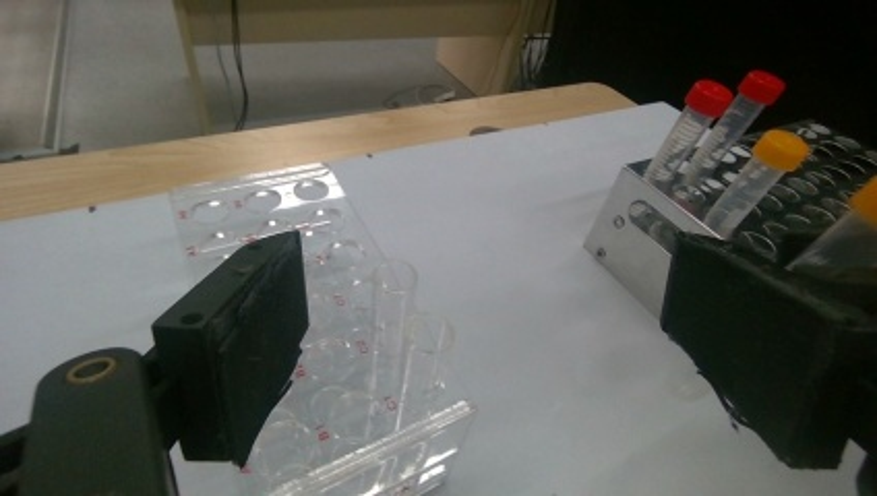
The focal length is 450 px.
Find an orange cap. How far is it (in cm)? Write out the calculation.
Position in the image: (780, 149)
Edges: (761, 136), (800, 162)
Apparent span = √((800 − 761)² + (162 − 136)²) = 47 px
True span ≈ 2.2 cm
Distance = focal length × true span / apparent span = 450 × 2.2 / 47 = 21.1 cm
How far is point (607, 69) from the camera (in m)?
1.322
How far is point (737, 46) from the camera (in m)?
0.974
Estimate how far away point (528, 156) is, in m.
0.421
